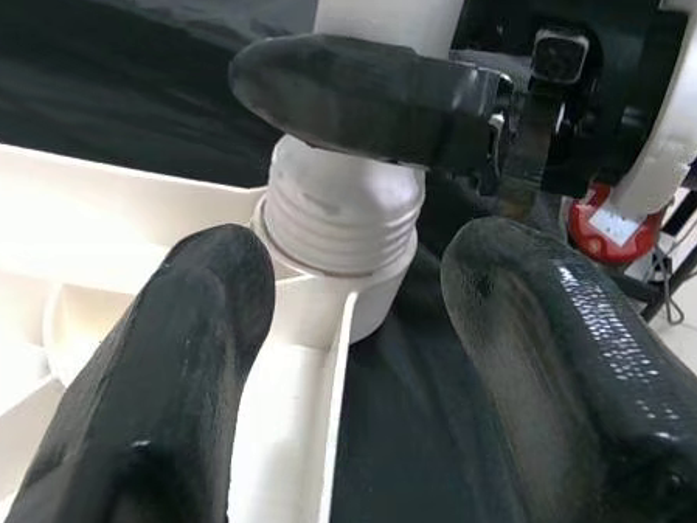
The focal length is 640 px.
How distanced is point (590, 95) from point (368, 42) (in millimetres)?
52

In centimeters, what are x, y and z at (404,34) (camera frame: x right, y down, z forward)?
(1.4, -5.5, 15.1)

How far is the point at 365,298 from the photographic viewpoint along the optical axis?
0.711 ft

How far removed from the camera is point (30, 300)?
206 millimetres

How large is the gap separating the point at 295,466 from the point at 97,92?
0.645ft

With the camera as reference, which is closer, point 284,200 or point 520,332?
point 520,332

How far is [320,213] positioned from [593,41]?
0.089m

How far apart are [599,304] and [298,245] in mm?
141

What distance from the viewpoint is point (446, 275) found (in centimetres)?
10.5

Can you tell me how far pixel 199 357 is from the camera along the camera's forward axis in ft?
0.214

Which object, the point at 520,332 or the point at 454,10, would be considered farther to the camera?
the point at 454,10

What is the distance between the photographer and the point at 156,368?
0.063 m

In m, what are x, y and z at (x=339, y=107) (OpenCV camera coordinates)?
(-0.002, -0.037, 0.148)

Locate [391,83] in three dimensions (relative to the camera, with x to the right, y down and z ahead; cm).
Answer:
(1.0, -4.1, 14.2)

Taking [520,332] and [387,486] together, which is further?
[387,486]

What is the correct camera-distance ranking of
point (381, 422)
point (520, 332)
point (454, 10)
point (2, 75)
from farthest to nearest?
1. point (2, 75)
2. point (381, 422)
3. point (454, 10)
4. point (520, 332)

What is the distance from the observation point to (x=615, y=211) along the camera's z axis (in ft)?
0.526

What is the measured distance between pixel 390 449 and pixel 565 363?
0.146 m

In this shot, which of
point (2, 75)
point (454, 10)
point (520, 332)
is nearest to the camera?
point (520, 332)

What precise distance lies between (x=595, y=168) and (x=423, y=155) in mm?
42

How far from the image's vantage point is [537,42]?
0.141 metres

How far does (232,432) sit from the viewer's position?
3.19 inches

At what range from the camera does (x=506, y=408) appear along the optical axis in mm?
81
